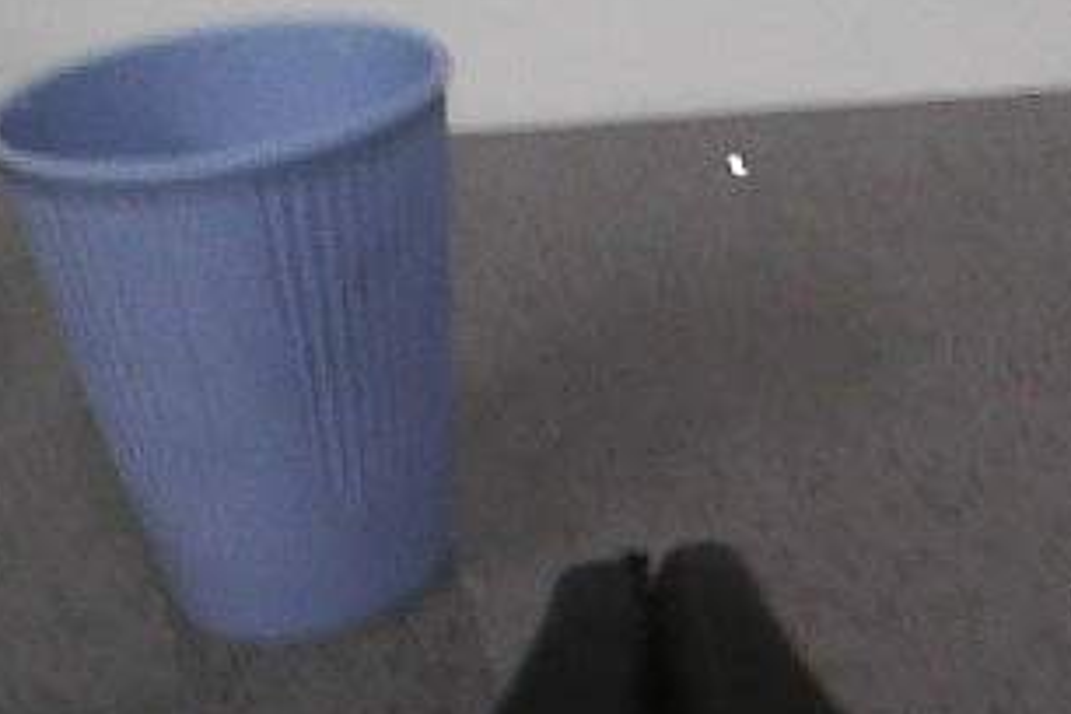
1. What's the light blue ribbed cup's width, in cm? Leave out the unit.
6.9
2. Need the light blue ribbed cup's length. Measure in cm. Leave out the unit.
12.2
3. How far off is the light blue ribbed cup from whoever took this picture, in cm? Leave out the unit.
28.1
